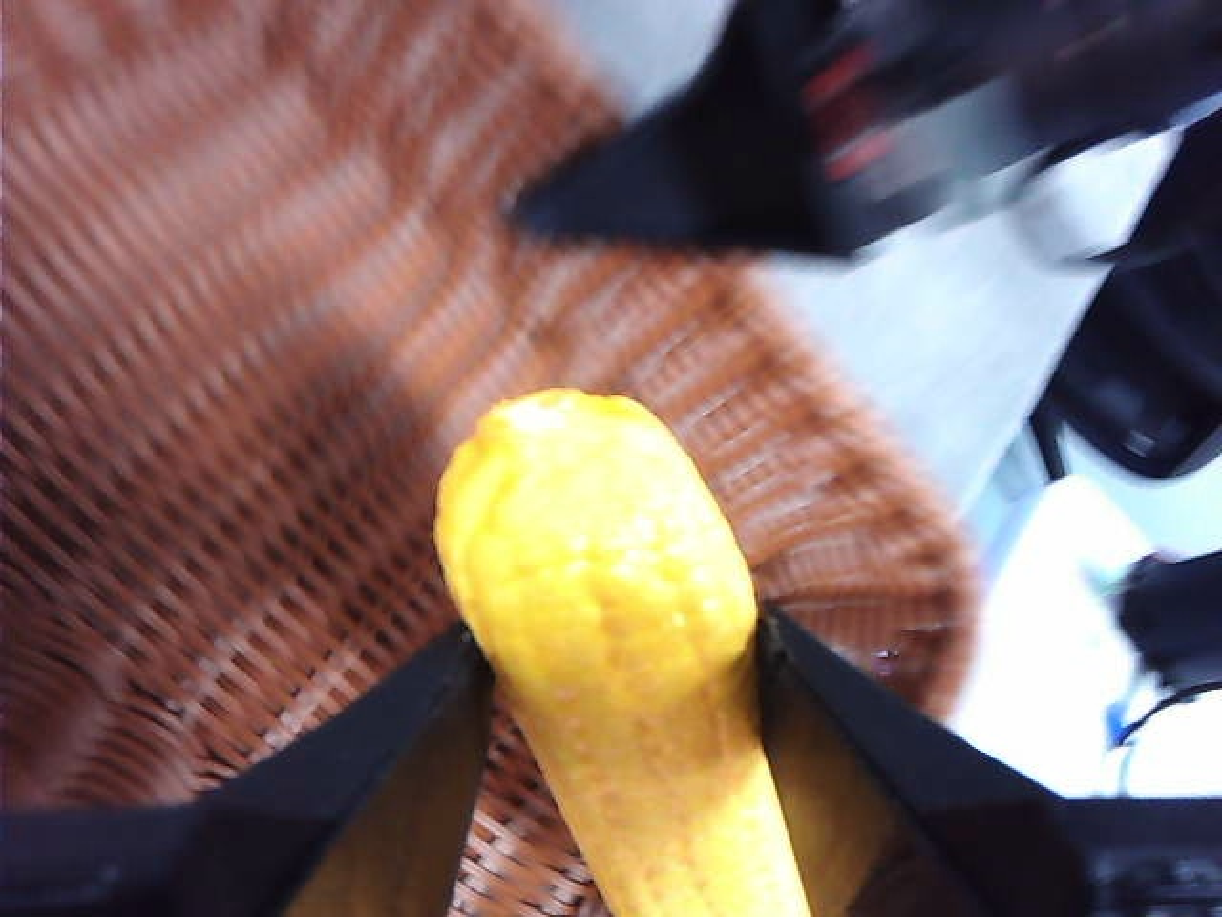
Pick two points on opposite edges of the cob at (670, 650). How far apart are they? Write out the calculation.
Physical span ≈ 4.0 cm
Edge pixels: (520, 726), (756, 608)
Apparent span = √((756 - 520)² + (726 - 608)²) = 264 px
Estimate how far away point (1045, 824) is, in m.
0.08
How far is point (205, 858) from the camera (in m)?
0.08
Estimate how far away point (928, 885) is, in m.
0.09
